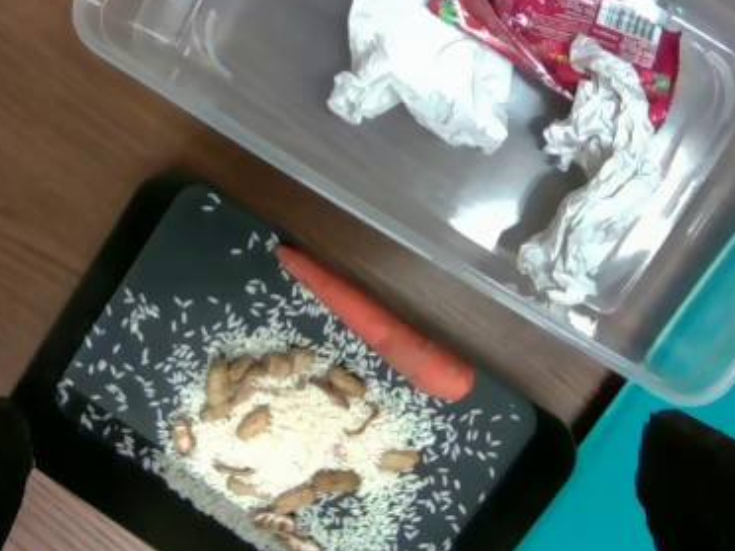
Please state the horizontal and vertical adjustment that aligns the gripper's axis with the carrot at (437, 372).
Move 5.5 cm to the right and 15.8 cm down.

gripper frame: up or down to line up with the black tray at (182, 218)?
Move down.

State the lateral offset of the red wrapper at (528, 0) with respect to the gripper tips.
Just about 9.3 cm to the right.

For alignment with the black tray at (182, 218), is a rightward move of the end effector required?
No.

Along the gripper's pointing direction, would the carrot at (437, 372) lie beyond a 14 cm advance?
Yes.

